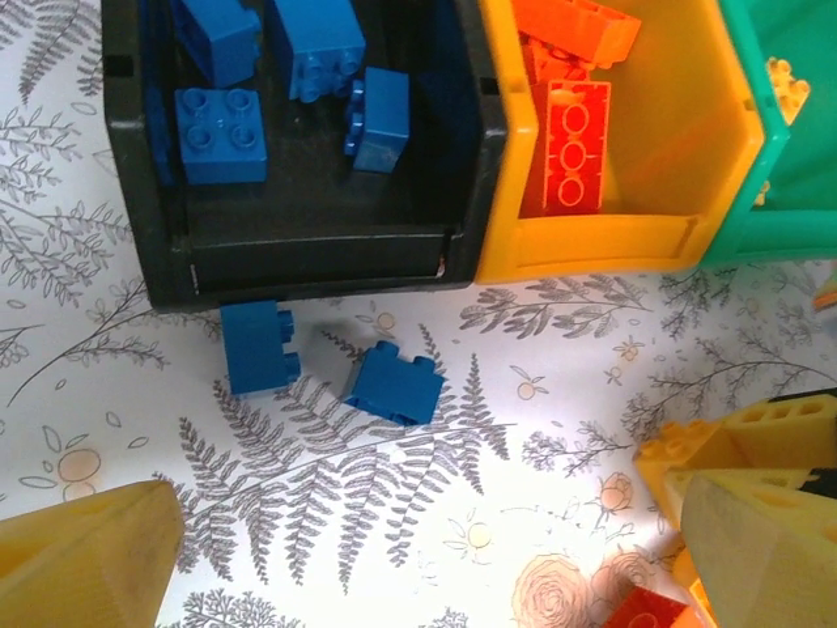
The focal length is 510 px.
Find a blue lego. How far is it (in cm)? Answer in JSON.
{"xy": [399, 391], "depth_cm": 18.8}
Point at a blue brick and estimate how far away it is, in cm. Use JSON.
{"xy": [219, 121], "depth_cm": 19.9}
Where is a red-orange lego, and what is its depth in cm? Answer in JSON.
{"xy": [597, 33], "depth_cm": 23.7}
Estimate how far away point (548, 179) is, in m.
0.23
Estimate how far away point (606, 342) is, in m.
0.26
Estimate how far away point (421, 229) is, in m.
0.19
